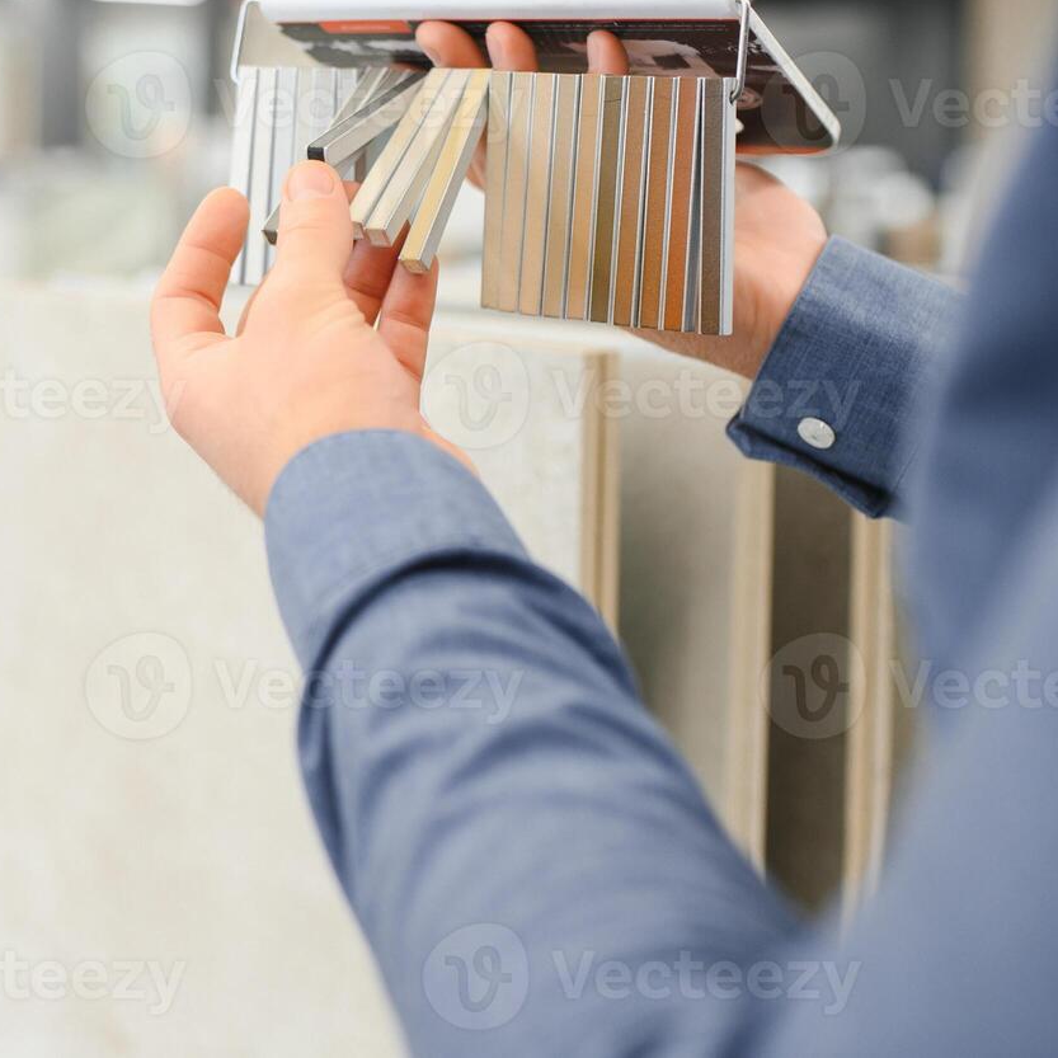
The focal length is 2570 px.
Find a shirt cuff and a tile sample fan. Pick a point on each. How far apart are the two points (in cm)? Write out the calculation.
Shirt cuff: at (850, 375), depth ≈ 107.0 cm
Tile sample fan: at (549, 128), depth ≈ 104.7 cm
Gap in the image plane ≈ 16.3 cm
Depth gap = 107.0 - 104.7 = 2.3 cm
Total distance = √(gap in the image plane² + depth gap²) = √(16.3² + 2.3²) = 16.5 cm
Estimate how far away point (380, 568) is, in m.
0.774
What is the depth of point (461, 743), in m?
0.750
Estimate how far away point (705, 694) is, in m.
1.236
